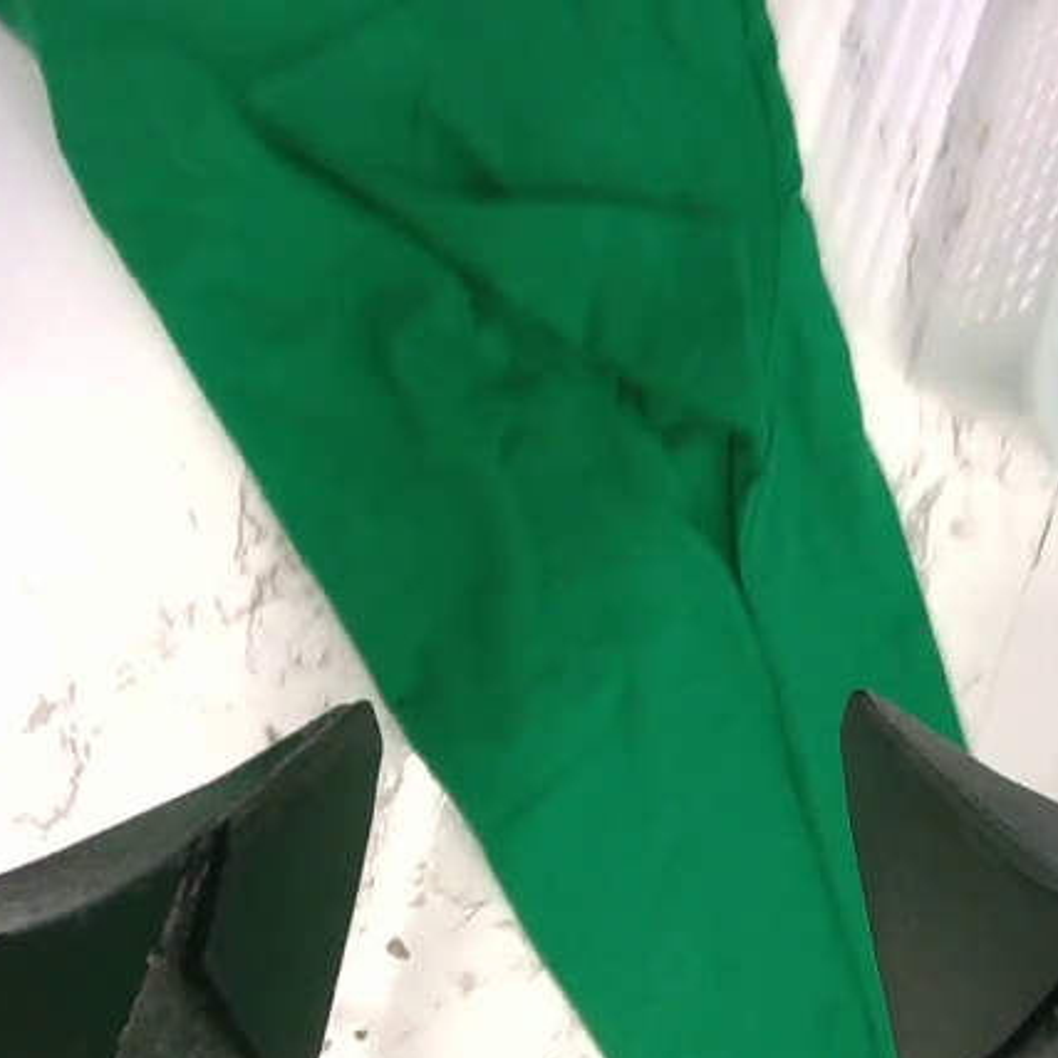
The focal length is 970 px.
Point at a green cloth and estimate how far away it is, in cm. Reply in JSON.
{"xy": [479, 271], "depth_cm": 29.7}
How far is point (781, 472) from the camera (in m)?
0.37
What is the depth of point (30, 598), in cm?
28.1
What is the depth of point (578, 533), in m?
0.34
